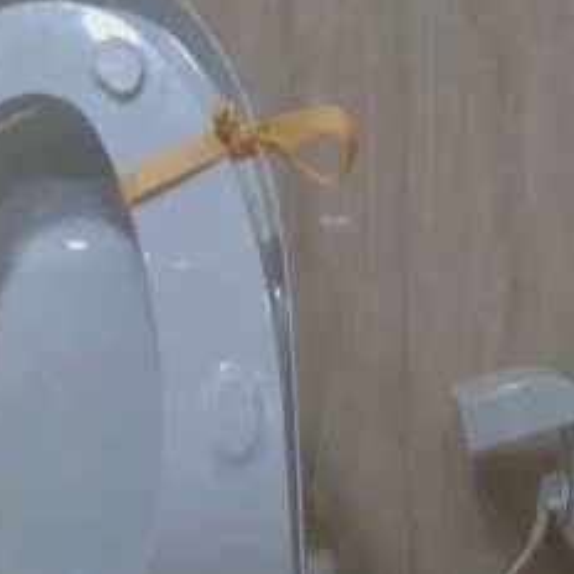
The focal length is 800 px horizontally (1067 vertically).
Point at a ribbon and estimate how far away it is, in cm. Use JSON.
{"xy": [236, 137], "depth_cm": 54.4}
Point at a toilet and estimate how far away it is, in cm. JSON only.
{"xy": [25, 382], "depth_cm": 60.9}
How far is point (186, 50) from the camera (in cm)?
59.2
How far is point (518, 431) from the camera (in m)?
0.730
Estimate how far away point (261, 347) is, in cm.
51.8
